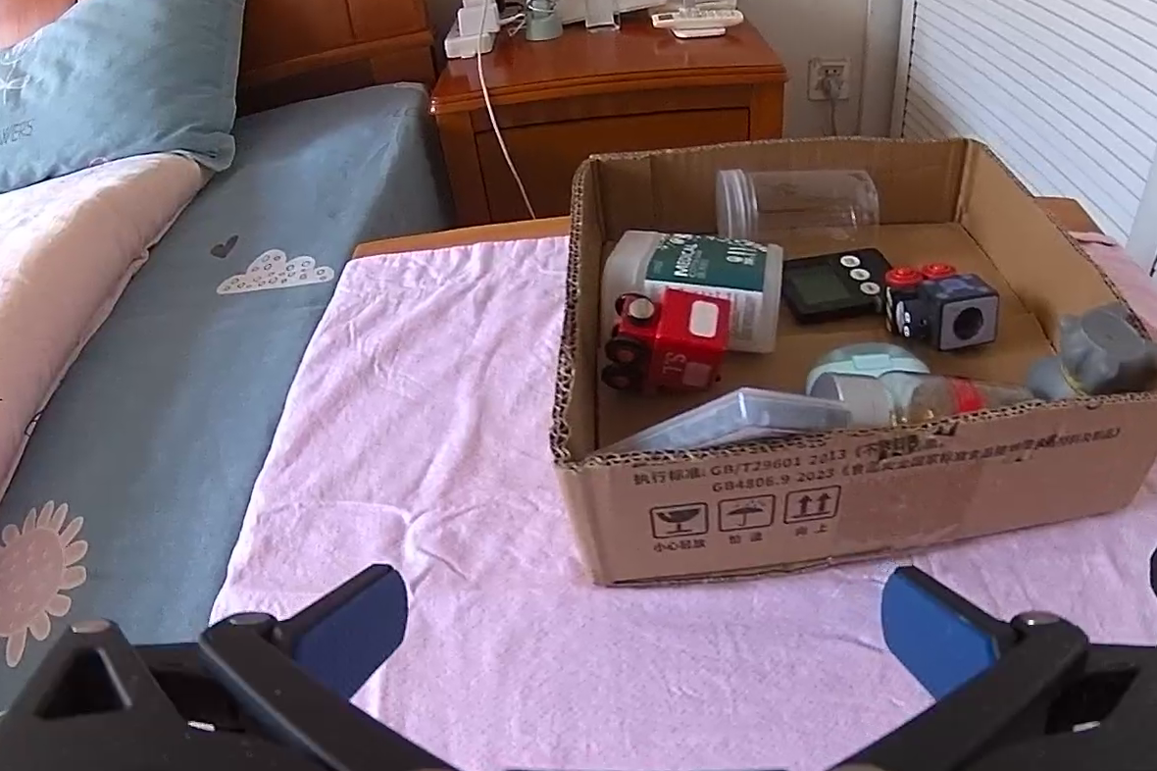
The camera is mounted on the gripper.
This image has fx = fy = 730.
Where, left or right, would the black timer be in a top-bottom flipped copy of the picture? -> Right
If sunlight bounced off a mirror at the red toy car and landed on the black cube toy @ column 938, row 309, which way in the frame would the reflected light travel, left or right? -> Right
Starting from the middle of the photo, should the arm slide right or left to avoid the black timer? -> Left
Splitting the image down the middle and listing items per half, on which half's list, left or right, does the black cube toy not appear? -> Left
